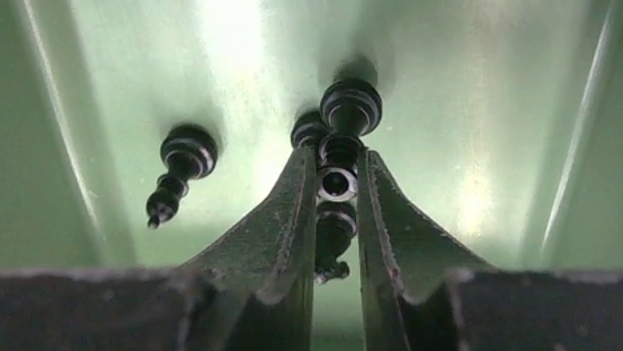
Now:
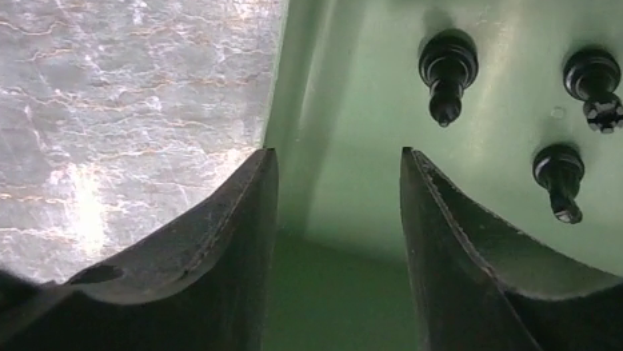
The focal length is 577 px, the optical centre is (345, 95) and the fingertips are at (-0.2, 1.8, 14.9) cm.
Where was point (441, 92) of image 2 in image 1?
[163, 189]
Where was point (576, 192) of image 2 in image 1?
[344, 251]
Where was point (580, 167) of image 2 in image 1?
[352, 223]
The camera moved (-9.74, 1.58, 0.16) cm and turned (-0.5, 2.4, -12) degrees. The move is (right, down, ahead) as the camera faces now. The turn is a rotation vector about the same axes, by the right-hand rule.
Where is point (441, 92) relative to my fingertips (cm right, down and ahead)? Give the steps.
Match in image 1: (163, 189)
Lens distortion: small
Without the rotation = (163, 189) rotated by (0.5, -2.4, 12) degrees = (121, 142)
Disparity in x = 121 − 441 = -320 px
Pixels from centre = 121 − 345 = -224 px
Depth = (focal length × move right − pixels from centre × move ahead) ÷ disparity = (577 × (-9.74) − (-224) × 0.16) ÷ (-320) = (-5619.98 − (-35.84)) ÷ (-320) = -5584.14 ÷ (-320) = 17.5 cm
Right of the camera = (x − centre x) × depth ÷ focal length = (441 − 345) × 17.5 ÷ 577 = 2.9 cm
Down from the camera = (y − centre y) × depth ÷ focal length = (92 − 95) × 17.5 ÷ 577 = -0.1 cm
Offset = (right, down, depth) − fingertips = (2.9, -0.1, 17.5) − (-0.2, 1.8, 14.9) = (3.1, -1.9, 2.6) cm
Would closing now pinch that exact spot? no
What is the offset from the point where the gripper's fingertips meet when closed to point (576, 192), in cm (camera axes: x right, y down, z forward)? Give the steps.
Match in image 1: (344, 251)
Lens distortion: small
Without the rotation = (344, 251) rotated by (0.5, -2.4, 12) degrees = (288, 240)
Disparity in x = 288 − 576 = -288 px
Pixels from centre = 288 − 345 = -57 px
Depth = (focal length × move right − pixels from centre × move ahead) ÷ disparity = (577 × (-9.74) − (-57) × 0.16) ÷ (-288) = (-5619.98 − (-9.12)) ÷ (-288) = -5610.86 ÷ (-288) = 19.5 cm
Right of the camera = (x − centre x) × depth ÷ focal length = (576 − 345) × 19.5 ÷ 577 = 7.8 cm
Down from the camera = (y − centre y) × depth ÷ focal length = (192 − 95) × 19.5 ÷ 577 = 3.3 cm
Offset = (right, down, depth) − fingertips = (7.8, 3.3, 19.5) − (-0.2, 1.8, 14.9) = (8.0, 1.5, 4.6) cm
Would closing now pinch that exact spot? no
